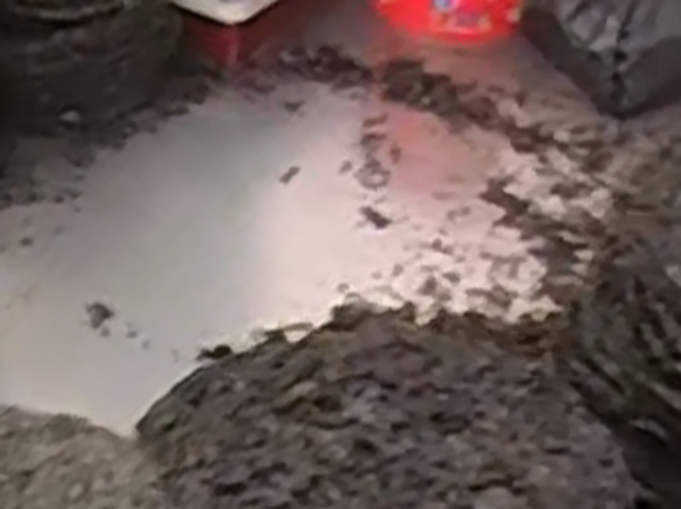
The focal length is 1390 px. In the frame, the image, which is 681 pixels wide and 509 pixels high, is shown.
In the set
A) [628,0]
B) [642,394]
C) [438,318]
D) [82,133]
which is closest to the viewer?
[642,394]

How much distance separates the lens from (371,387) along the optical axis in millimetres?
698

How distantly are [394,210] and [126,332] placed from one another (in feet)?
0.86

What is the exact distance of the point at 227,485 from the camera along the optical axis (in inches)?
25.23

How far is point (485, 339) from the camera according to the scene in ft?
3.34

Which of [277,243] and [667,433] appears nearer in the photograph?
[667,433]

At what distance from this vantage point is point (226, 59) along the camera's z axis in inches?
51.62

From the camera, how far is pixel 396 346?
72.5 centimetres

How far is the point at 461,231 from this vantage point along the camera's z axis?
1.13 metres

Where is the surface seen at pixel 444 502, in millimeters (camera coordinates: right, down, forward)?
(47, 112, 646)

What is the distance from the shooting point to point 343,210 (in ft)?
3.79

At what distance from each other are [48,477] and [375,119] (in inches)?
31.03

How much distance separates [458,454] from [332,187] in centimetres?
54.8

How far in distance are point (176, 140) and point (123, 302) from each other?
0.23m

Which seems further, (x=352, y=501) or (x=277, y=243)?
(x=277, y=243)

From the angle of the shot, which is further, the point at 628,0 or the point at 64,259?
the point at 628,0

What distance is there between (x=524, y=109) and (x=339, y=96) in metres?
0.17

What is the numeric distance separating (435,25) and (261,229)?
0.36 meters

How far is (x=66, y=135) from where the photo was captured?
116.9 centimetres

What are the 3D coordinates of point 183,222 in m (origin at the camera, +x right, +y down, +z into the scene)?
(-0.128, -0.026, 1.133)

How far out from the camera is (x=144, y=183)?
1.16 meters

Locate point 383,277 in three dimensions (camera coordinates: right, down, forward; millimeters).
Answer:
(33, 18, 1081)

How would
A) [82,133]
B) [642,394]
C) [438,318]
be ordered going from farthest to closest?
[82,133], [438,318], [642,394]
